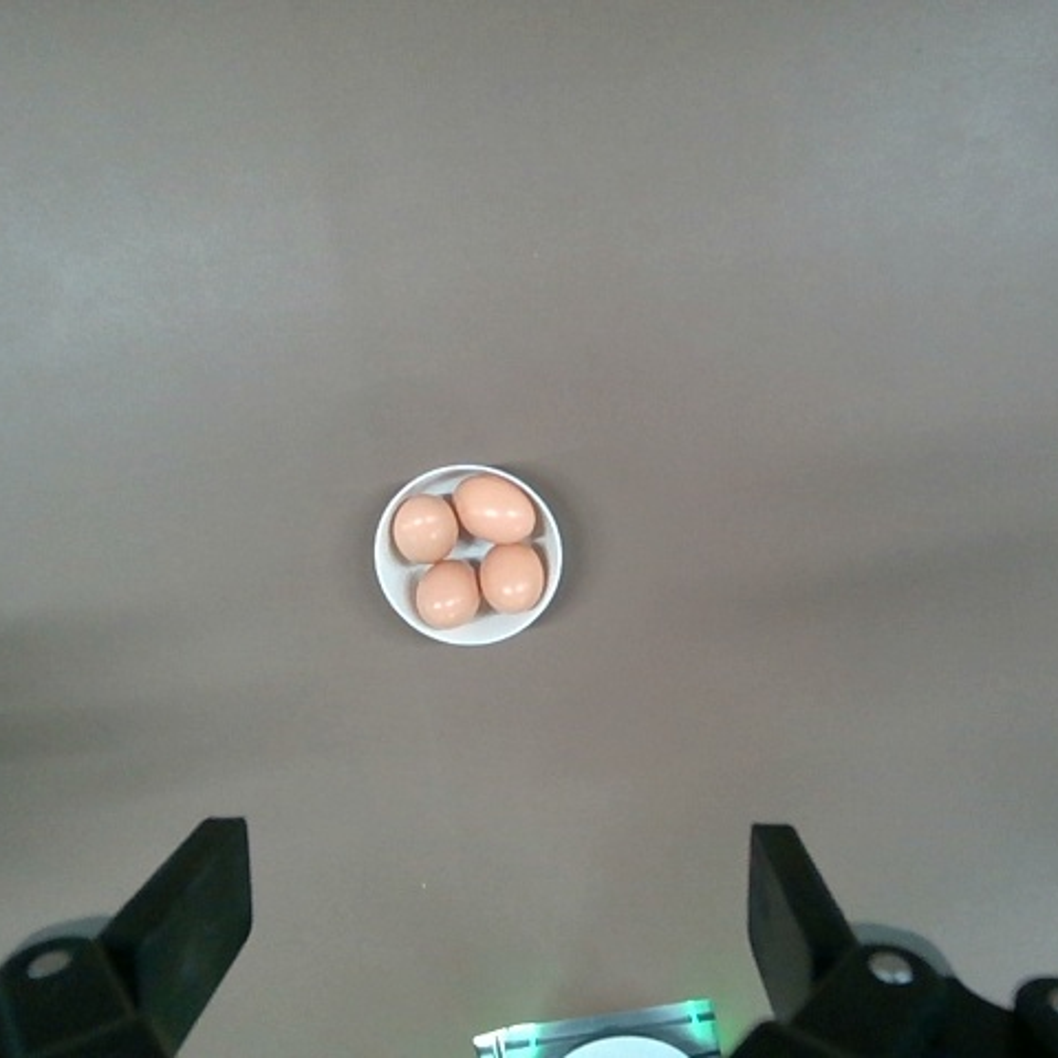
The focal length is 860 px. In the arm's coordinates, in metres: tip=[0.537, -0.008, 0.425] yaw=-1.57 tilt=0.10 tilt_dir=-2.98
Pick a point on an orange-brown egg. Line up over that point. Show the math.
Orange-brown egg: pixel (510, 571)
Spot straight below the gripper: (529, 495)
Error right in the picture ≈ -0.013 m
Error up in the picture ≈ -0.046 m
Picture right, in the arm's axes = (cos(yaw), sin(yaw)) = (cos(-1.57), sin(-1.57)) = (0.001, -1.000)
Picture up, in the arm's axes = (-sin(yaw), cos(yaw)) = (1.000, 0.001)
Move = error right × picture right + error up × picture up = -0.013 × (0.001, -1.000) + (-0.046) × (1.000, 0.001) = (-0.046, 0.013) m
Goal = tip + move = (0.537, -0.008) + (-0.046, 0.013) = (0.491, 0.005) m
Length of the move = √((-0.046)² + 0.013²) = 0.048 m
Lined up to begin with (within 0.02 m)? 0.048 ≥ 0.02, so no
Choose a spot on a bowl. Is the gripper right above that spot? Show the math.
Bowl: pixel (397, 574)
Spot straight below the gripper: (529, 495)
Error right in the picture ≈ -0.086 m
Error up in the picture ≈ -0.051 m
Picture right, in the arm's axes = (cos(yaw), sin(yaw)) = (cos(-1.57), sin(-1.57)) = (0.001, -1.000)
Picture up, in the arm's axes = (-sin(yaw), cos(yaw)) = (1.000, 0.001)
Move = error right × picture right + error up × picture up = -0.086 × (0.001, -1.000) + (-0.051) × (1.000, 0.001) = (-0.051, 0.086) m
Goal = tip + move = (0.537, -0.008) + (-0.051, 0.086) = (0.486, 0.078) m
Length of the move = √((-0.051)² + 0.086²) = 0.100 m
Lined up (within 0.02 m)? 0.100 ≥ 0.02, so no
